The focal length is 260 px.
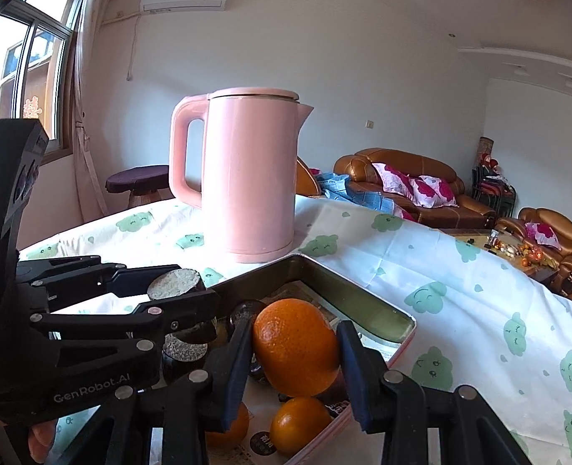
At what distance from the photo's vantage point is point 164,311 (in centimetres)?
11.4

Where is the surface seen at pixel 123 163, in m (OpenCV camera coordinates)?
(-1.485, -0.675, 1.959)

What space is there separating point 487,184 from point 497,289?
3.82 m

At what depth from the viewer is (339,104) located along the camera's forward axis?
8.033 feet

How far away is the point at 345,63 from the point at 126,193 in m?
2.51

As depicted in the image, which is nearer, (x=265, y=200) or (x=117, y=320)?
(x=117, y=320)

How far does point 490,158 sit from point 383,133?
6.790 feet

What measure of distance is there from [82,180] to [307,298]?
2.24 meters

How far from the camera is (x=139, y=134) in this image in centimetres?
192.8

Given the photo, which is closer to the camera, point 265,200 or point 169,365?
point 169,365

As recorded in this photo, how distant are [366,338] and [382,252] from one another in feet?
0.52

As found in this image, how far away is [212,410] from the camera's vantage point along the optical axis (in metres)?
0.06

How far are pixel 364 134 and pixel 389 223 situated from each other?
2638mm

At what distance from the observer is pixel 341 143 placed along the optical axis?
103.37 inches

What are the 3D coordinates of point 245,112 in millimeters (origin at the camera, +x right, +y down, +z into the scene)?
(-47, -142, 277)

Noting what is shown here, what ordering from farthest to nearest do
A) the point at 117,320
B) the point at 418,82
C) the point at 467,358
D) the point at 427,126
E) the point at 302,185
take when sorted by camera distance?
1. the point at 427,126
2. the point at 418,82
3. the point at 302,185
4. the point at 467,358
5. the point at 117,320

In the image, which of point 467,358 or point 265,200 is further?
point 265,200

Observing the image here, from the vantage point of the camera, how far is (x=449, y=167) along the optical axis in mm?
2952

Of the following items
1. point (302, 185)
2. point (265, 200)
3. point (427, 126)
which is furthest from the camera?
point (427, 126)

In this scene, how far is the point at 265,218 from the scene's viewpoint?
33.3 cm

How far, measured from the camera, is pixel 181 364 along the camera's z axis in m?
0.15

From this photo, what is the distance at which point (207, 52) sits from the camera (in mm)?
1847

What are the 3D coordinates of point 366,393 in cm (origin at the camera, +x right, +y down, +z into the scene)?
(2.5, 4.9, 6.4)
